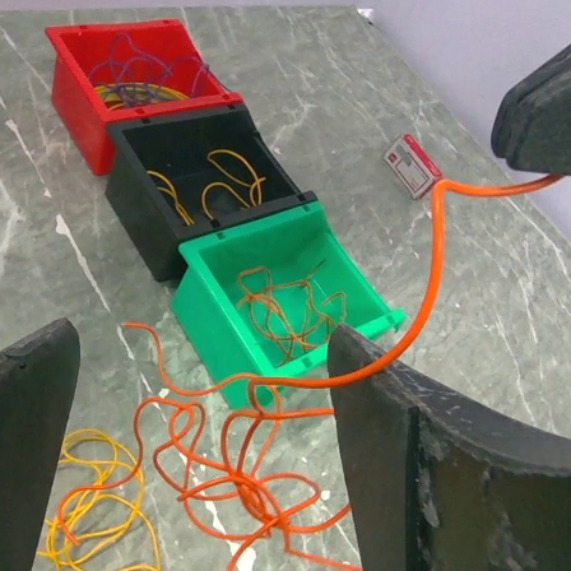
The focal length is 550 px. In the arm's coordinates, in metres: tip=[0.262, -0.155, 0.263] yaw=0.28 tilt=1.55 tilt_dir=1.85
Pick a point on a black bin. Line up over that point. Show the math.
Black bin: pixel (167, 143)
Where the gripper would land: (79, 531)
Offset right in the picture ≈ 0.016 m
Offset up in the picture ≈ 0.300 m
Picture right, in the arm's axes = (cos(yaw), sin(yaw)) = (cos(0.28), sin(0.28)) = (0.961, 0.276)
Picture up, in the arm's axes = (-sin(yaw), cos(yaw)) = (-0.276, 0.961)
Move = offset right × picture right + offset up × picture up = 0.016 × (0.961, 0.276) + 0.300 × (-0.276, 0.961) = (-0.067, 0.293) m
Target = tip + move = (0.262, -0.155) + (-0.067, 0.293) = (0.195, 0.138) m
Length of the move = √((-0.067)² + 0.293²) = 0.301 m
Already lined up (within 0.02 m)? 0.301 ≥ 0.02, so no
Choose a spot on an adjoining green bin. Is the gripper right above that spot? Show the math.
Adjoining green bin: pixel (287, 242)
Where the gripper would land: (79, 531)
Offset right in the picture ≈ 0.131 m
Offset up in the picture ≈ 0.232 m
Picture right, in the arm's axes = (cos(yaw), sin(yaw)) = (cos(0.28), sin(0.28)) = (0.961, 0.276)
Picture up, in the arm's axes = (-sin(yaw), cos(yaw)) = (-0.276, 0.961)
Move = offset right × picture right + offset up × picture up = 0.131 × (0.961, 0.276) + 0.232 × (-0.276, 0.961) = (0.062, 0.259) m
Target = tip + move = (0.262, -0.155) + (0.062, 0.259) = (0.324, 0.104) m
Length of the move = √(0.062² + 0.259²) = 0.266 m
Lined up (within 0.02 m)? 0.266 ≥ 0.02, so no
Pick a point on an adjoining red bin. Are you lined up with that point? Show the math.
Adjoining red bin: pixel (88, 45)
Where the gripper would land: (79, 531)
Offset right in the picture ≈ -0.069 m
Offset up in the picture ≈ 0.388 m
Picture right, in the arm's axes = (cos(yaw), sin(yaw)) = (cos(0.28), sin(0.28)) = (0.961, 0.276)
Picture up, in the arm's axes = (-sin(yaw), cos(yaw)) = (-0.276, 0.961)
Move = offset right × picture right + offset up × picture up = -0.069 × (0.961, 0.276) + 0.388 × (-0.276, 0.961) = (-0.173, 0.354) m
Target = tip + move = (0.262, -0.155) + (-0.173, 0.354) = (0.089, 0.199) m
Length of the move = √((-0.173)² + 0.354²) = 0.394 m
Lined up (within 0.02 m)? 0.394 ≥ 0.02, so no
